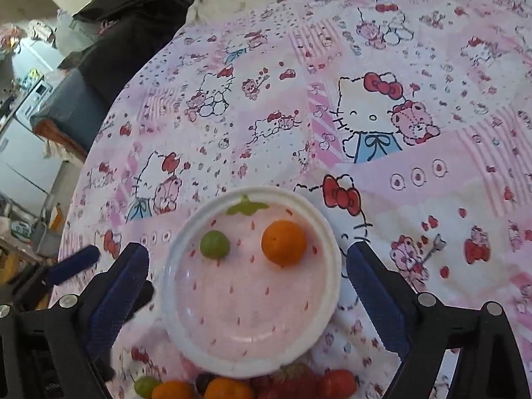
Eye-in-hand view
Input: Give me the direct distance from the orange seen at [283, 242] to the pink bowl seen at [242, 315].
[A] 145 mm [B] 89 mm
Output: [B]
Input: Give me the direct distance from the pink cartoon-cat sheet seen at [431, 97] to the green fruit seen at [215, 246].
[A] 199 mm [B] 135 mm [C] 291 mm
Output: [C]
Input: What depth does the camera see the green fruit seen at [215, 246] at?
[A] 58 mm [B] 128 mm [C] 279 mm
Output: [C]
